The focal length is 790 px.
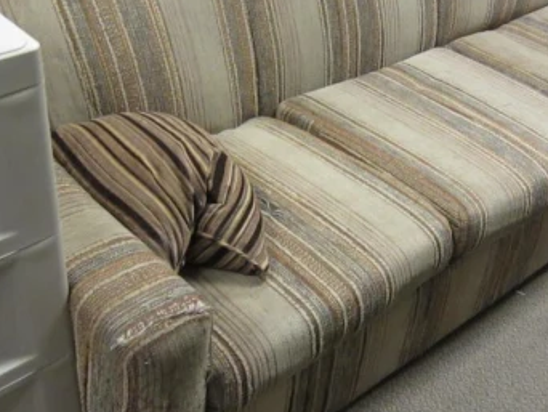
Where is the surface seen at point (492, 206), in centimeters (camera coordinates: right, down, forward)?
(43, 0, 151)

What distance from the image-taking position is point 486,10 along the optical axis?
216cm

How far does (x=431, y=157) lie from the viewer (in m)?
1.61

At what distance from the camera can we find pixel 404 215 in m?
1.45

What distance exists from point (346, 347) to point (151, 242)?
0.44 m

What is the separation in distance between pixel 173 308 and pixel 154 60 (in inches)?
25.7

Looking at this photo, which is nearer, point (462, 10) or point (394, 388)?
point (394, 388)

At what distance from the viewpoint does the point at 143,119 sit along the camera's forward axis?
1378mm

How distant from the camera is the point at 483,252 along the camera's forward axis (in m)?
1.63

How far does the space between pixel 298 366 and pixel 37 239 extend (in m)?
0.46

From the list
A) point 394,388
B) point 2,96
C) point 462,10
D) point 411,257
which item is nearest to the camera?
point 2,96

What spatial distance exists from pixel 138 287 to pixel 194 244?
0.23 m

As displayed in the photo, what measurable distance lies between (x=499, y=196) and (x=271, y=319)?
1.88 feet

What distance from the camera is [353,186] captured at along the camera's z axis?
1.52m

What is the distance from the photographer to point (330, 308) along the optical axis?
4.16ft

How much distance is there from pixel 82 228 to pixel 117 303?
16cm

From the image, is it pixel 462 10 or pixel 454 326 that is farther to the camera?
pixel 462 10

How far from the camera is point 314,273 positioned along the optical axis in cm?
131

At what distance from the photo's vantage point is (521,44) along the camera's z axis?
211 centimetres

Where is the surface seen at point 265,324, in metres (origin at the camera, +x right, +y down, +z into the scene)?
(-0.01, 0.18, 1.22)

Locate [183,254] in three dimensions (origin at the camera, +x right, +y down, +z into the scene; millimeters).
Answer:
(-135, 72, 1236)

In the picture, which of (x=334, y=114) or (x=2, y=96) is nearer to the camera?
(x=2, y=96)

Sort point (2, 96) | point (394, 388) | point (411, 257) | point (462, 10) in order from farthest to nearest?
point (462, 10)
point (394, 388)
point (411, 257)
point (2, 96)
